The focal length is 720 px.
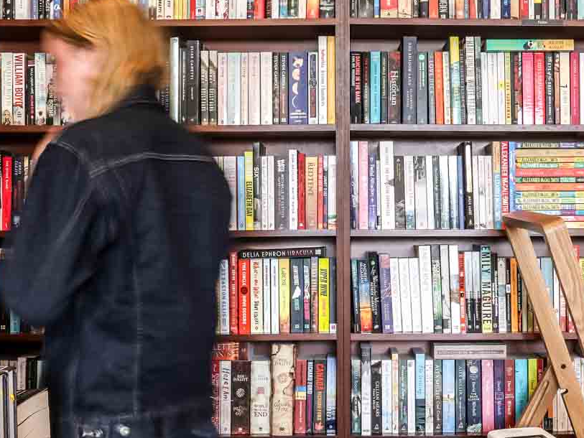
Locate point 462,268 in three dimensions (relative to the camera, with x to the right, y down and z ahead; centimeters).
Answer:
(53, 15, 217)

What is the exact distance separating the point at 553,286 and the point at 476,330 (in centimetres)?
29

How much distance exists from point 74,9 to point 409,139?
49.6 inches

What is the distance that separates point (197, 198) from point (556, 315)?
122 cm

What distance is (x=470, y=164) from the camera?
7.09 feet

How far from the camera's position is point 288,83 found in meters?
2.22

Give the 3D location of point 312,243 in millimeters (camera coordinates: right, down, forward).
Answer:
(76, 79, 2415)

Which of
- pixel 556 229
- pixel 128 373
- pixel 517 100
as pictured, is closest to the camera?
pixel 128 373

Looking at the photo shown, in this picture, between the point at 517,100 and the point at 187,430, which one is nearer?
the point at 187,430

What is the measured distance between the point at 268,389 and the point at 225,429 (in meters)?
0.17

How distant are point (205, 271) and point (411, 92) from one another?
41.1 inches

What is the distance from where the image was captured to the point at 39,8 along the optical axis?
2.28 metres

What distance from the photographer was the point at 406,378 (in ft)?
7.23

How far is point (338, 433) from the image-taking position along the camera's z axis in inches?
86.4

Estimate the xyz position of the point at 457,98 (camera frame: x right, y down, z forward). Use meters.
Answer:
(0.51, -0.37, 2.16)

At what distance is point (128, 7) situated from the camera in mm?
1435

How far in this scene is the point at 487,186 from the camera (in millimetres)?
2167

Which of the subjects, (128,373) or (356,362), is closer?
(128,373)

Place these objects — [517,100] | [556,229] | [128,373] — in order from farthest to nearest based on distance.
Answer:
[517,100] > [556,229] > [128,373]

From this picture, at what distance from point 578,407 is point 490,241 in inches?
24.4

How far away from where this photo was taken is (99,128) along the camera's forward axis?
1.31 meters

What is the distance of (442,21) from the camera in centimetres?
210

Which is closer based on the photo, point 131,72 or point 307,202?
point 131,72
